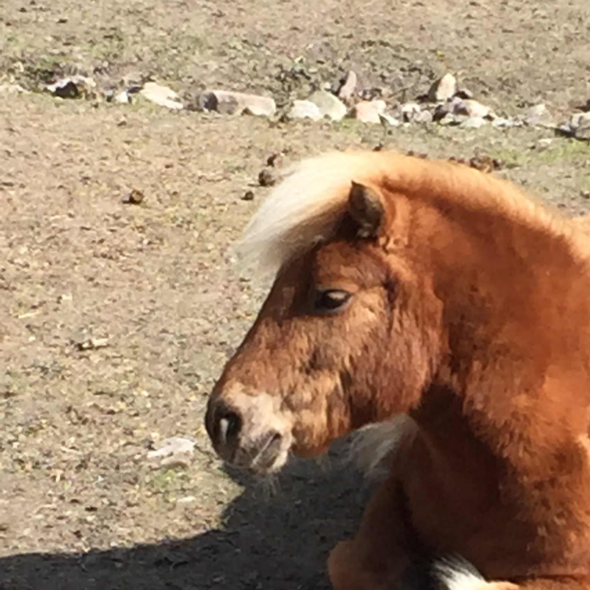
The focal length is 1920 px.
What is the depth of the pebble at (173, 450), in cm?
622.7
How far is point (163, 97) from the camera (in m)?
9.680
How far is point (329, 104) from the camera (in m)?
9.641
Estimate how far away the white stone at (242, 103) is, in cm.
960.9
